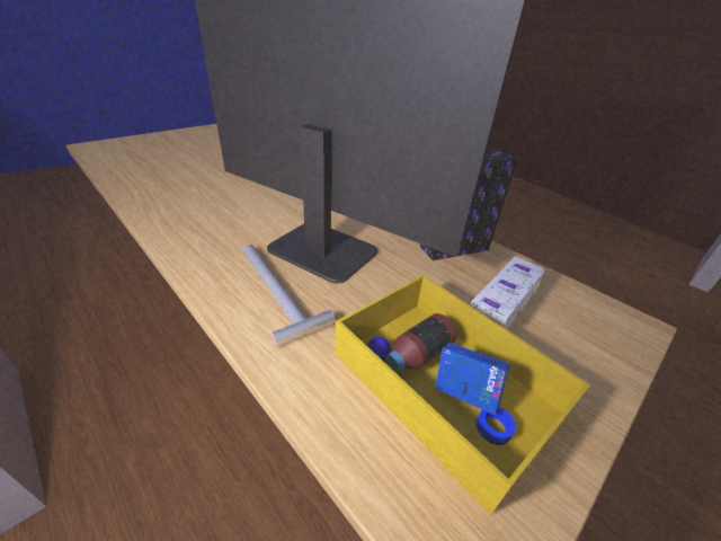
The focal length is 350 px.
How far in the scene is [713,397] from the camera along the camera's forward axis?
1.41 m

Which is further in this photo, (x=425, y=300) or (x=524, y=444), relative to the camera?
(x=425, y=300)

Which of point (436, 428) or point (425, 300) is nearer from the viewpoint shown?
point (436, 428)

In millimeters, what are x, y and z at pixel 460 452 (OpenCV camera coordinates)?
(116, 212, 413)

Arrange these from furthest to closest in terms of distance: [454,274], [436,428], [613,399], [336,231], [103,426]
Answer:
[103,426]
[336,231]
[454,274]
[613,399]
[436,428]

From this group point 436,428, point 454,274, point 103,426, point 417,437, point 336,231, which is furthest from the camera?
point 103,426

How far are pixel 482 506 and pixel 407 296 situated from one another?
0.33 m

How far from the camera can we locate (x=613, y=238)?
2415mm

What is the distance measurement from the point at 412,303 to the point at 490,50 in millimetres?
414

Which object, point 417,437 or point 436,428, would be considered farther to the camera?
point 417,437

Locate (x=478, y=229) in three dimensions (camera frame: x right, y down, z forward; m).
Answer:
(0.271, -0.095, 0.814)

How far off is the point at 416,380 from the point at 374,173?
36.5 cm

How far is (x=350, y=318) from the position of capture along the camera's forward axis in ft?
1.83

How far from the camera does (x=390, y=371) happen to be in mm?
474

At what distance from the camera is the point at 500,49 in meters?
0.45

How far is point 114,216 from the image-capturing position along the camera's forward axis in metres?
2.27

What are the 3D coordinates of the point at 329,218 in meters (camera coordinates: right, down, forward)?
(-0.066, -0.111, 0.750)

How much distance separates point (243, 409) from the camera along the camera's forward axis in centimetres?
125.7

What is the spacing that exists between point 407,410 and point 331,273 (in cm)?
35.1

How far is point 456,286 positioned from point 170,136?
1316mm

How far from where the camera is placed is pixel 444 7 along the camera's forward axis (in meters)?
0.46

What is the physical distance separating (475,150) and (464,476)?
1.439ft

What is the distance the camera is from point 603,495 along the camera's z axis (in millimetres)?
1095
